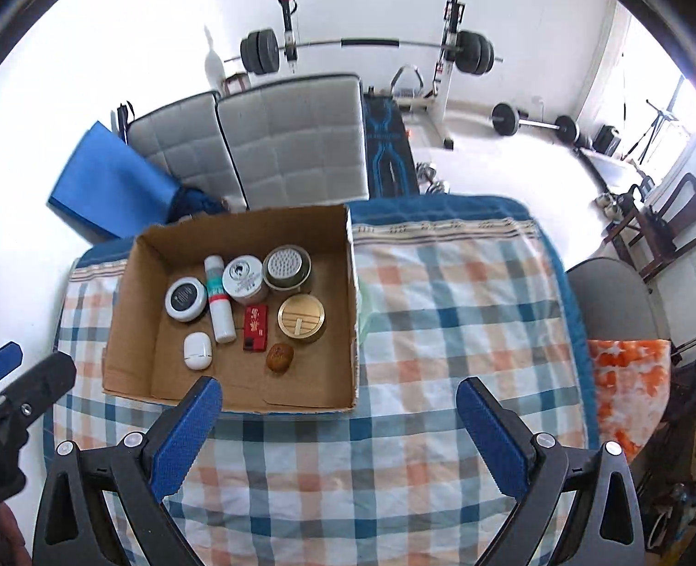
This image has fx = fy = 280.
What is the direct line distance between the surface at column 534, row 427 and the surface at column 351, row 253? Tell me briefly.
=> The distance is about 365 millimetres.
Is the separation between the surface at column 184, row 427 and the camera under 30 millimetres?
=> Nope.
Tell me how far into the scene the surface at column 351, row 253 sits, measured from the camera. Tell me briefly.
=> Approximately 326 millimetres.
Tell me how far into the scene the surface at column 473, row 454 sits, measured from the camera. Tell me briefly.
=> It's roughly 308 millimetres from the lens.
